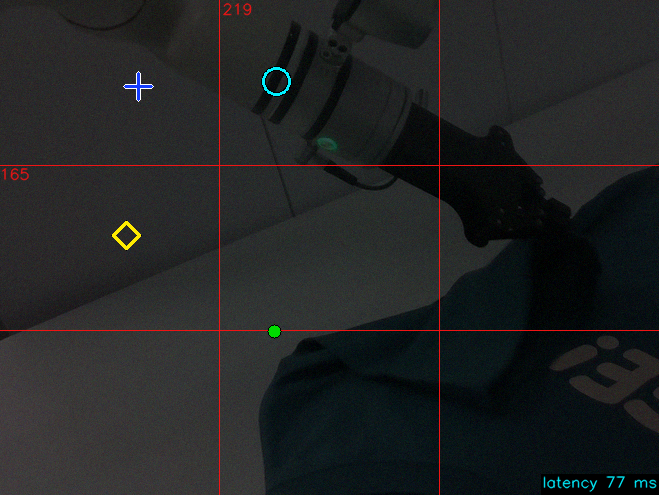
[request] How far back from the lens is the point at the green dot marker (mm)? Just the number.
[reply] 581
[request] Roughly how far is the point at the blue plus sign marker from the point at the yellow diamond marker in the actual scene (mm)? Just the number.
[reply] 190
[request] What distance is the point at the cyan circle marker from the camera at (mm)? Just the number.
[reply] 392
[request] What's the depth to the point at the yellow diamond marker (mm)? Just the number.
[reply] 814
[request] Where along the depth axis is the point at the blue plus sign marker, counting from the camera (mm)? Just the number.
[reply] 771
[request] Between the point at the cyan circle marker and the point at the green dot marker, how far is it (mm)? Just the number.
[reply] 263
